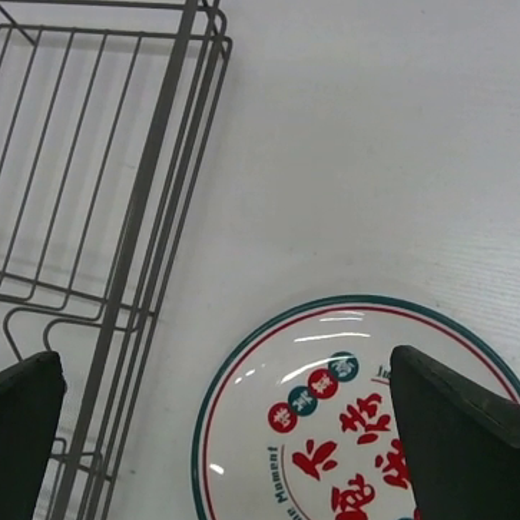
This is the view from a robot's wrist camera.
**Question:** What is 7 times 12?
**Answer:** Seven times twelve is 84.

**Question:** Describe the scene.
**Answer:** A dark wire rack stands on the left of a pale, whitish surface. At the lower right is a white plate with a green and red rim and red and green printed characters. Two dark gripper fingers reach in from the lower left and lower right edges.

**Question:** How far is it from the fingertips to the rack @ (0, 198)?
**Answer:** about 364 millimetres

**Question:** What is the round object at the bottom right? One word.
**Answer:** Plate

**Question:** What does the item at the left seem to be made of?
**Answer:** Dark metal wire

